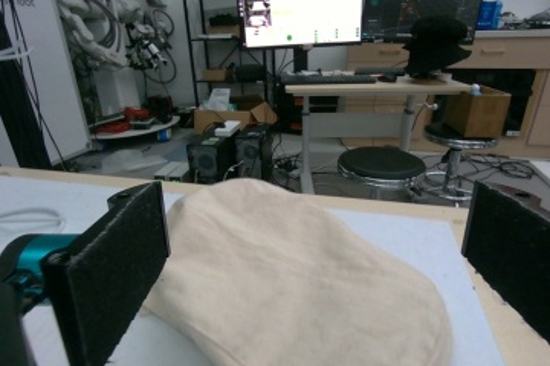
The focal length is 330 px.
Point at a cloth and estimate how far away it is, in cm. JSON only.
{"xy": [283, 293], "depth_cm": 25.7}
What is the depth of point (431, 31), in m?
1.382
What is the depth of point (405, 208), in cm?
49.8
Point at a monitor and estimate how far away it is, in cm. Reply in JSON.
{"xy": [283, 23], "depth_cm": 166.0}
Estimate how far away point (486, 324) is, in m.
0.276
